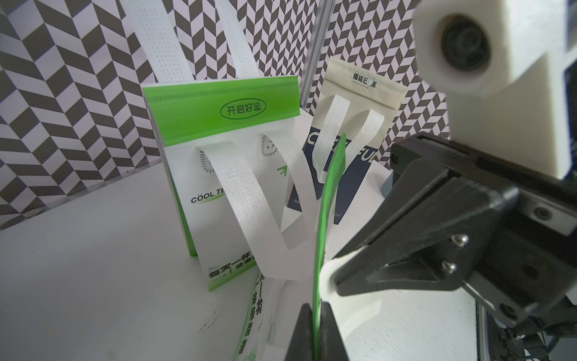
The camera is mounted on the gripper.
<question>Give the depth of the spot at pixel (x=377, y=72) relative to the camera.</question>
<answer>0.599 m</answer>
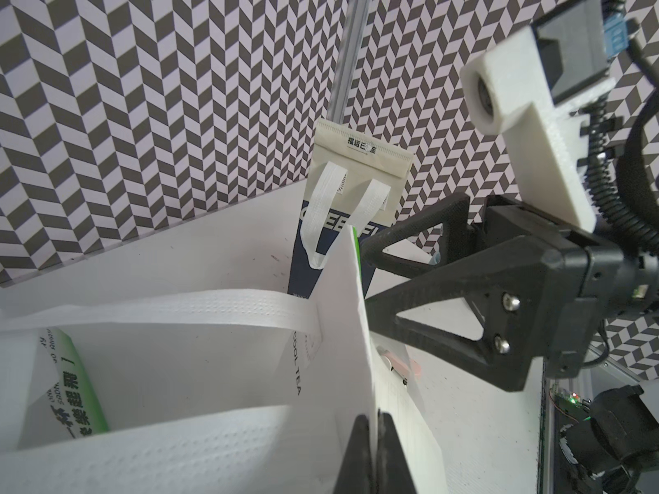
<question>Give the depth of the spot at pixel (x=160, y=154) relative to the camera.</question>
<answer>0.476 m</answer>
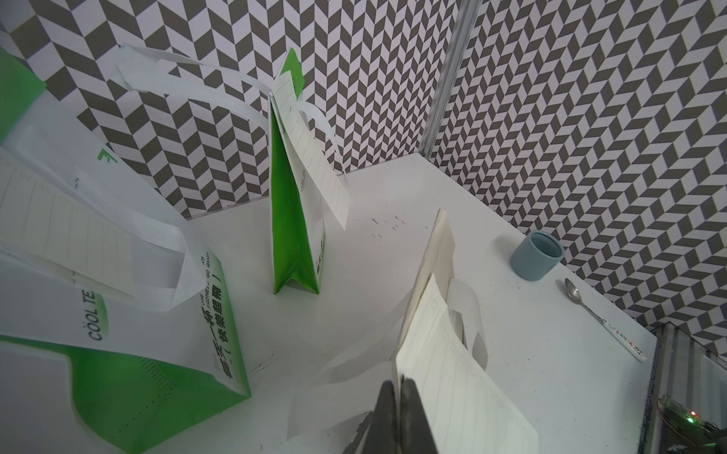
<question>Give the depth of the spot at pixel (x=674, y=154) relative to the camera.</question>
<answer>0.438 m</answer>
